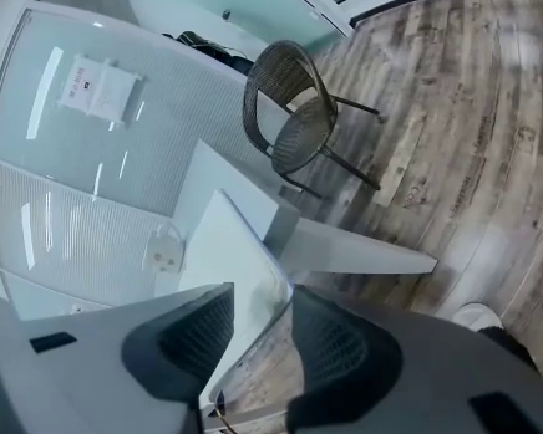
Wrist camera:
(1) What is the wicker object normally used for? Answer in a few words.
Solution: Sitting on
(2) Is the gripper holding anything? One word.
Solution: No
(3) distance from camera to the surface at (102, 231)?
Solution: 42.5 inches
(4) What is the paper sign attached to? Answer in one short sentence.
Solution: The paper sign is on a glass panel.
